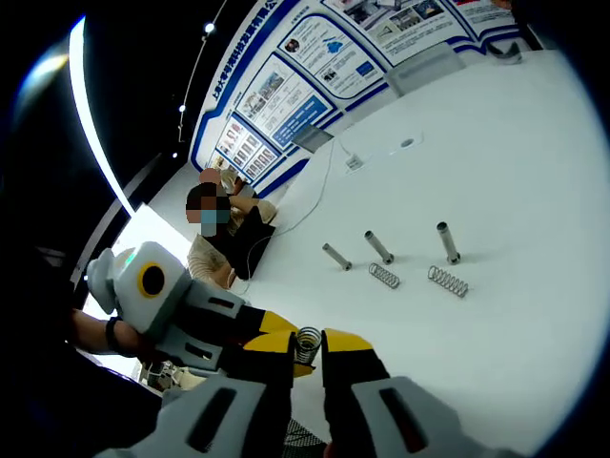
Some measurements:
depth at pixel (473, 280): 15 cm.
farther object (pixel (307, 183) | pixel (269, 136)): Pixel (269, 136).
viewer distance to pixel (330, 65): 152 cm.
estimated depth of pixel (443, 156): 29 cm.
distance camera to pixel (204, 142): 331 cm.
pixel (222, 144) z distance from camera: 318 cm.
